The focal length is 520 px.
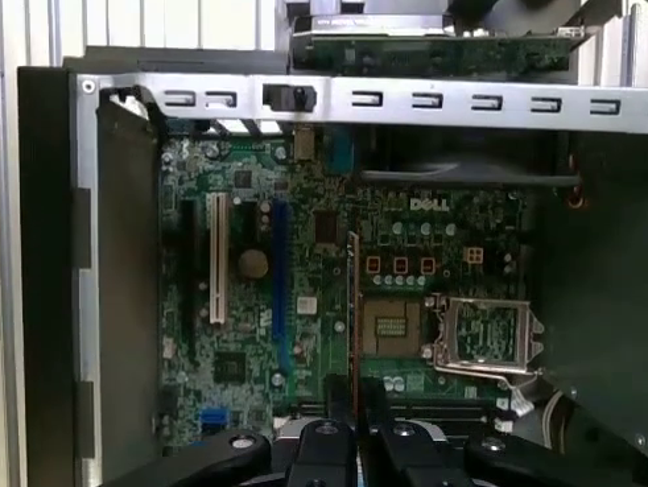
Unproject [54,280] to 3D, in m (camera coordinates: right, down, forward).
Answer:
(-0.104, 0.014, 0.199)

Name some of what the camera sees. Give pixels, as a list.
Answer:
- ram (351,312)

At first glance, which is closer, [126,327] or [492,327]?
[126,327]

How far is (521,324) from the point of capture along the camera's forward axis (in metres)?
0.34

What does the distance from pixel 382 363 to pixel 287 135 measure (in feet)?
0.55

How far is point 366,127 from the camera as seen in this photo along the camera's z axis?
21.9 cm

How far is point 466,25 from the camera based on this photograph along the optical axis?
35.2cm

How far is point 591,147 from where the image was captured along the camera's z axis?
0.916ft

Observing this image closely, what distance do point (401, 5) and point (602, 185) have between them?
6.90 inches

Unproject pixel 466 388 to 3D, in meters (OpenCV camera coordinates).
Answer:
(0.100, 0.102, 0.364)

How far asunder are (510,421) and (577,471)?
0.28m

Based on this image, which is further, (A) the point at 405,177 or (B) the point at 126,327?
(B) the point at 126,327

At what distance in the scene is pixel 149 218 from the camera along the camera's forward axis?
0.34m

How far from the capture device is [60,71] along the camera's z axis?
0.629ft

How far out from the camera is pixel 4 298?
1.197 ft

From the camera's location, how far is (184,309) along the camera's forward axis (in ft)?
1.16

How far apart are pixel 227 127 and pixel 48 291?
170 millimetres

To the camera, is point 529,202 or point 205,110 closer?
point 205,110
